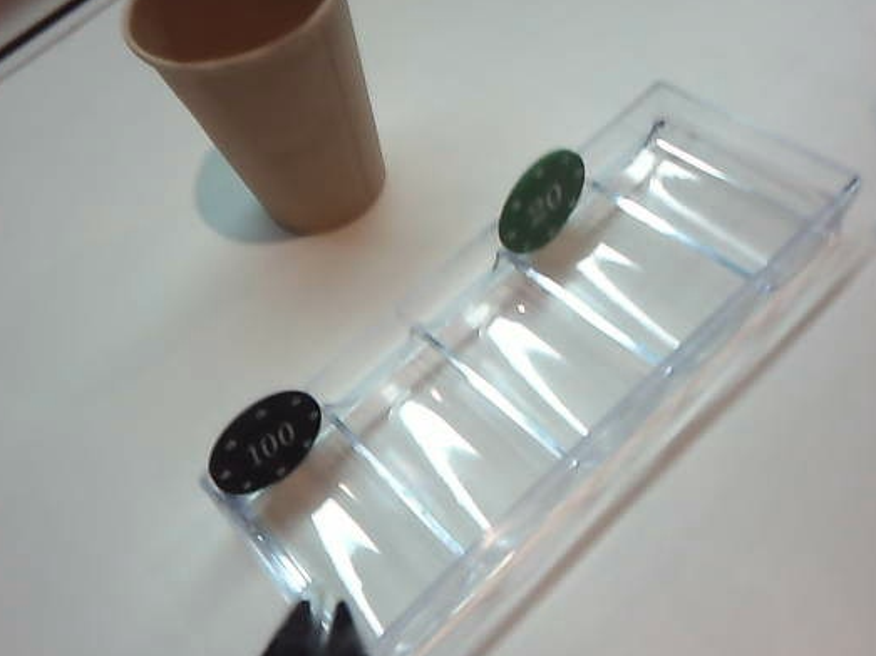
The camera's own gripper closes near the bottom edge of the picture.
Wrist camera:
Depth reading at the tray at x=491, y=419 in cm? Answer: The camera is 24.0 cm from the tray.
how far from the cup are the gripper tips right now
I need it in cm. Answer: The gap is 23.2 cm.
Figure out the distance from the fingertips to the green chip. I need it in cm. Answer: Close to 18.5 cm.
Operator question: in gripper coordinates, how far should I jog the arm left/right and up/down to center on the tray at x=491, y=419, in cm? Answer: The gripper should go 3.9 cm to the right and 6.3 cm down.
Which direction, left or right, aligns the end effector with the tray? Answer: Looks like right.
